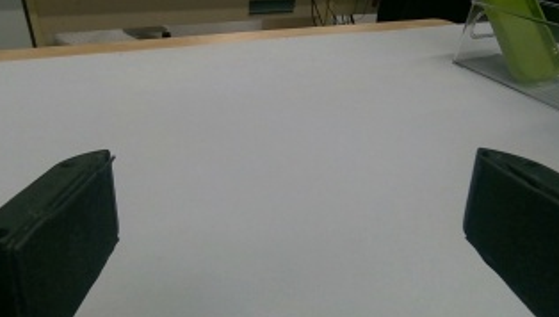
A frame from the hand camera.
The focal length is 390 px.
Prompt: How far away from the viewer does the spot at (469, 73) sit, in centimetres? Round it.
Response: roughly 45 centimetres

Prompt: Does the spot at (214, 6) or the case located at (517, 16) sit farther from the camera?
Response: the spot at (214, 6)

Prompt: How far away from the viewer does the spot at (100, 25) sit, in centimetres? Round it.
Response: roughly 132 centimetres

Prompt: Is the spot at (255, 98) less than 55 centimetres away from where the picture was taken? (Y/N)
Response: Y

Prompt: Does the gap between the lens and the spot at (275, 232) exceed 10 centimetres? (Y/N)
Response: Y

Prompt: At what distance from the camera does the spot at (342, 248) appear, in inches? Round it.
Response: roughly 8 inches

